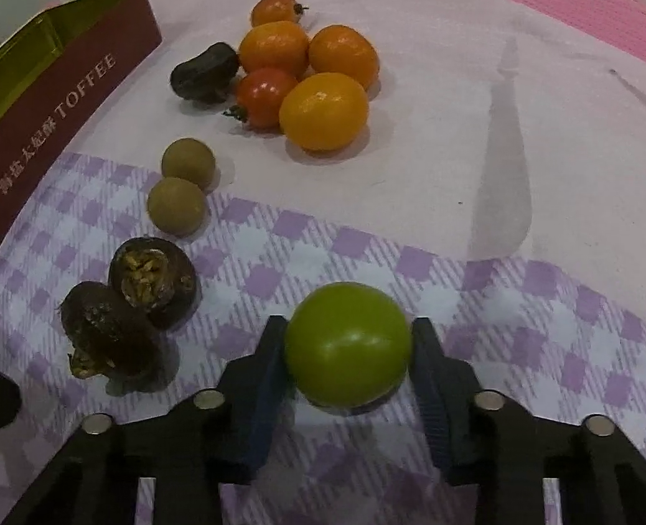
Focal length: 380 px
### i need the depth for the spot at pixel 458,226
148 mm

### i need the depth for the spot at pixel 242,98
170 mm

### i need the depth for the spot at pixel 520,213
144 mm

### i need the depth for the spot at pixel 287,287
144 mm

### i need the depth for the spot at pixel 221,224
160 mm

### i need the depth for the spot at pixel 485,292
127 mm

